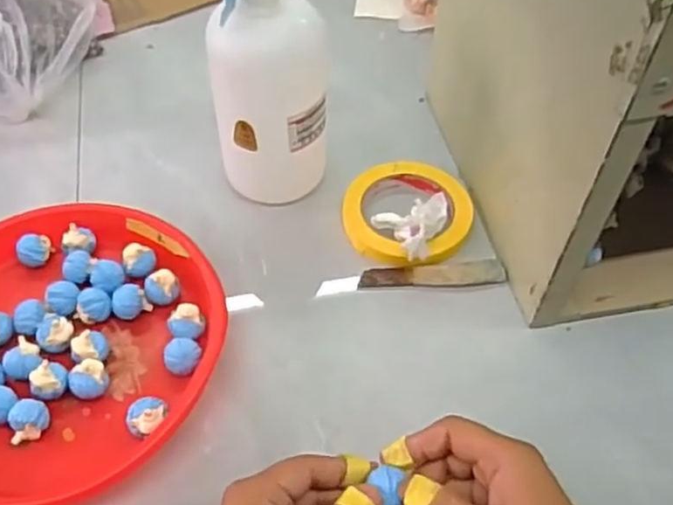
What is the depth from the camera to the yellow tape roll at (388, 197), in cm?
60.2
